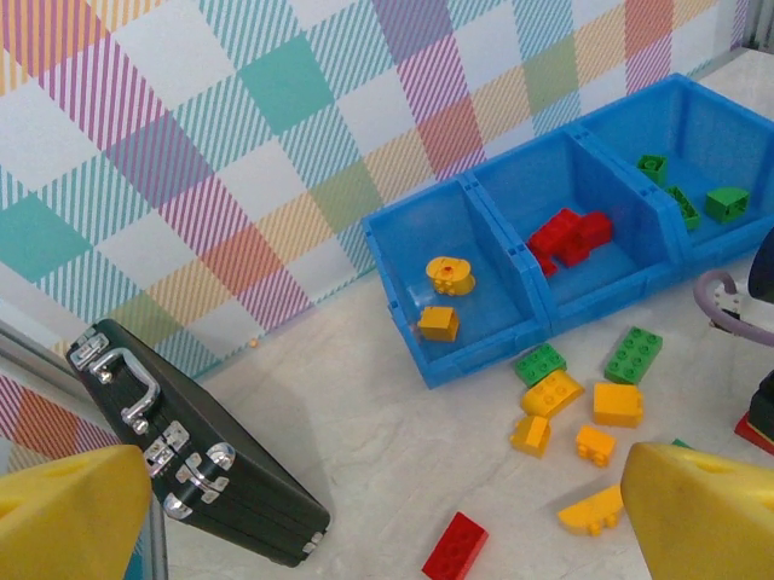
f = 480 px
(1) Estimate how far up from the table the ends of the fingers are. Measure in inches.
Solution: approximately 16.3 in
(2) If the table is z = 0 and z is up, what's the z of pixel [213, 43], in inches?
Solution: approximately 14.9 in
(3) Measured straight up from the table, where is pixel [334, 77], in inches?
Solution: approximately 11.1 in
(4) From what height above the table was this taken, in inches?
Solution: approximately 19.8 in
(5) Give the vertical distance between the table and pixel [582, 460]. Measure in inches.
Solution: approximately 0.0 in
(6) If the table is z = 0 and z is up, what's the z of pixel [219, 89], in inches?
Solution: approximately 13.2 in
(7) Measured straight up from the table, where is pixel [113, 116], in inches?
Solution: approximately 14.5 in
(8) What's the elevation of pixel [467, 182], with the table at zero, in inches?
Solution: approximately 4.6 in
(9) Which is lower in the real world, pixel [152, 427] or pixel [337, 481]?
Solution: pixel [337, 481]
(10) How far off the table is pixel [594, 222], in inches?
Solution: approximately 1.5 in
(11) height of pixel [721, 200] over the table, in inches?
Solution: approximately 1.5 in
